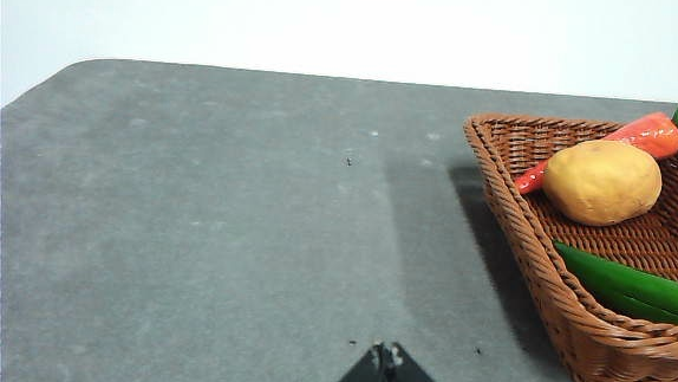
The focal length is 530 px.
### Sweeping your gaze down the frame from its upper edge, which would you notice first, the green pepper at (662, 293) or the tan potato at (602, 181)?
The tan potato.

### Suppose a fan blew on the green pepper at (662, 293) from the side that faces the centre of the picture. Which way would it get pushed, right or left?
Right.

